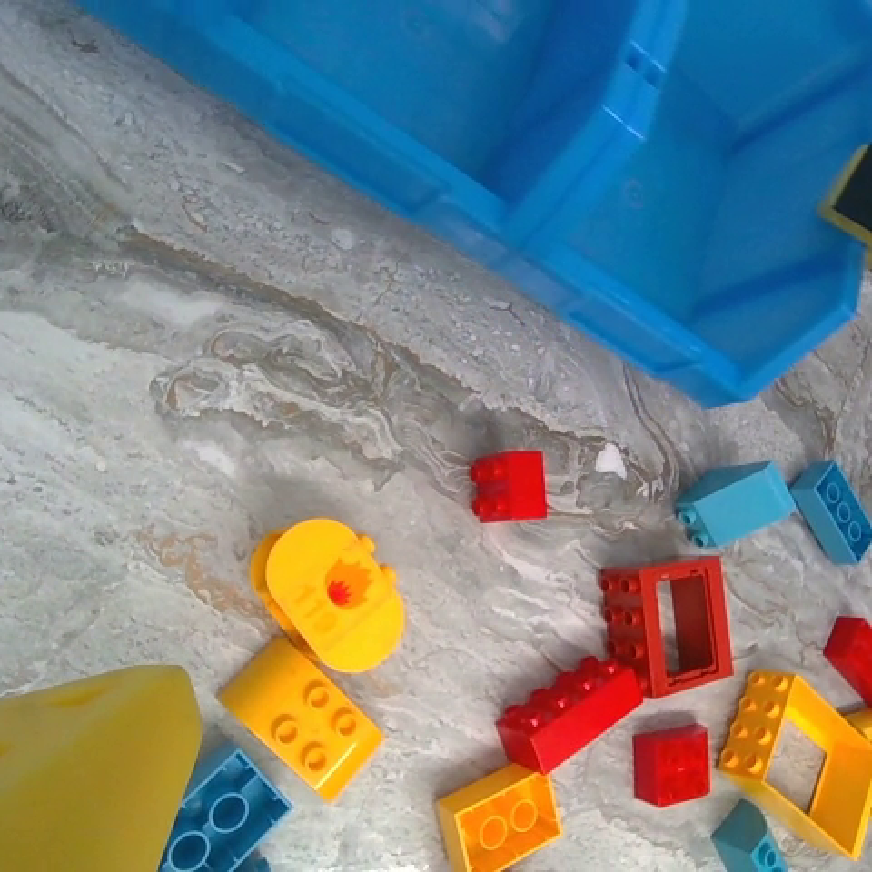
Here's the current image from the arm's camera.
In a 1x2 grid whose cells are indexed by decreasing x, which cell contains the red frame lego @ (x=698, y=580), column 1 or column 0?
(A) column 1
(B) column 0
B
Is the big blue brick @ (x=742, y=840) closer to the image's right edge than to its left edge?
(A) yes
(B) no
A
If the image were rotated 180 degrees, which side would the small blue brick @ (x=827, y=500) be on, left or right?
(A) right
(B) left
B
